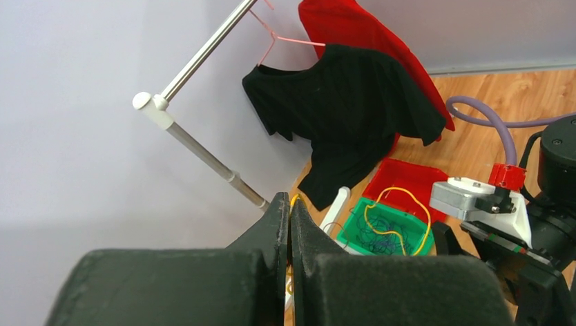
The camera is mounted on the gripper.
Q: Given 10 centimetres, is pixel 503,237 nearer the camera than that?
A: No
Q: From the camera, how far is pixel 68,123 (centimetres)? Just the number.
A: 57.7
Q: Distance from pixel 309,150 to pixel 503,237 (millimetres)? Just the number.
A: 788
